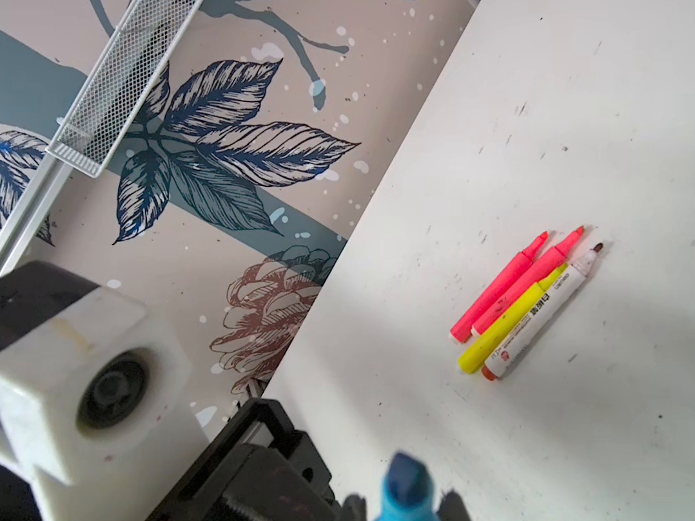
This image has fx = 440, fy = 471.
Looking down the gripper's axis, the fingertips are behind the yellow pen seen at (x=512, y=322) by 23.5 centimeters.
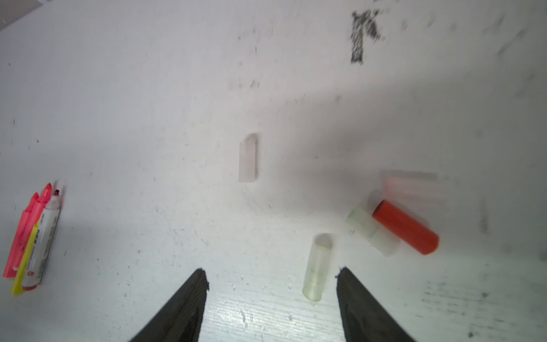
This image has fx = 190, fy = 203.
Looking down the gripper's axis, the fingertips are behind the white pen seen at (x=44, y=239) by 13.7 centimeters.
